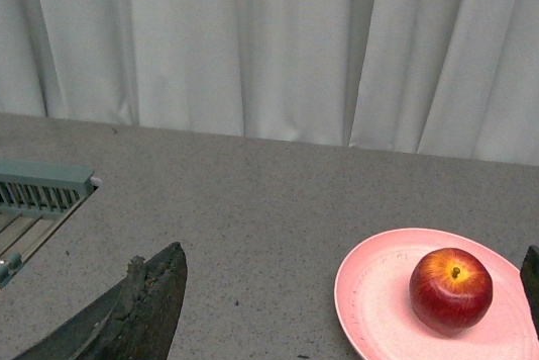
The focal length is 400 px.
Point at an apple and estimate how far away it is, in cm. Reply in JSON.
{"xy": [451, 284], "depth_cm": 38.5}
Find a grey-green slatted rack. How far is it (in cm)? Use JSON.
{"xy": [34, 195], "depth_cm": 63.6}
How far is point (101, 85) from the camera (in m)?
0.746
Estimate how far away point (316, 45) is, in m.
0.664
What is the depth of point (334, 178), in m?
0.665
